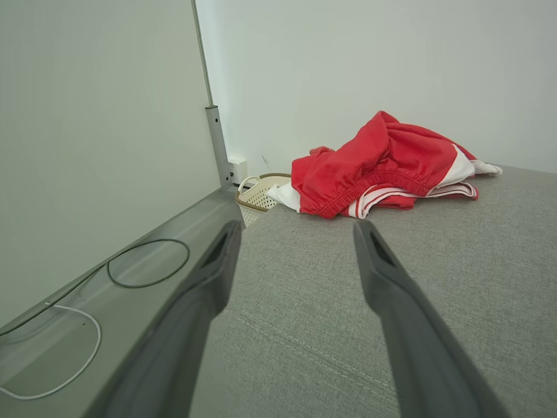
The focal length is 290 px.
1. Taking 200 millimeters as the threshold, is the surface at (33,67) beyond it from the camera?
Yes.
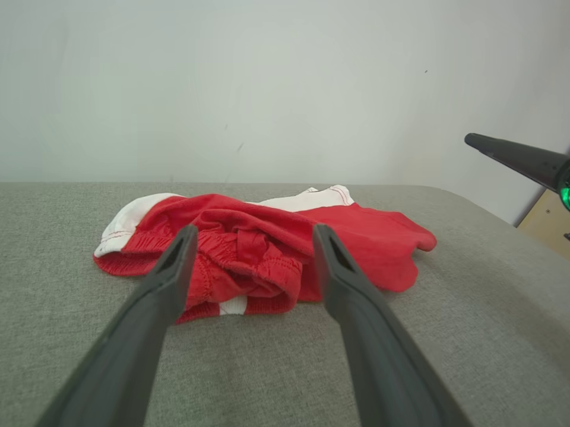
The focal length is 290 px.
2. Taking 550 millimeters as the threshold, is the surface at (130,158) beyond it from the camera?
No.
